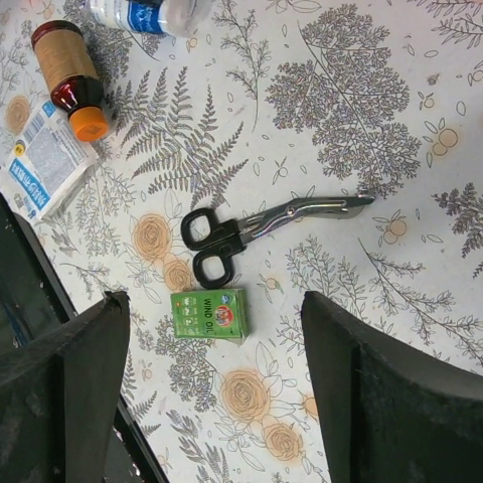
Q1. Counting pixel columns from the left edge, does the white gauze packet at (48, 160) come after the middle column?
A1. no

Q2. Sweeping right in the camera image, does the gripper travel away from or toward the white gauze packet at (48, 160)?
A2. away from

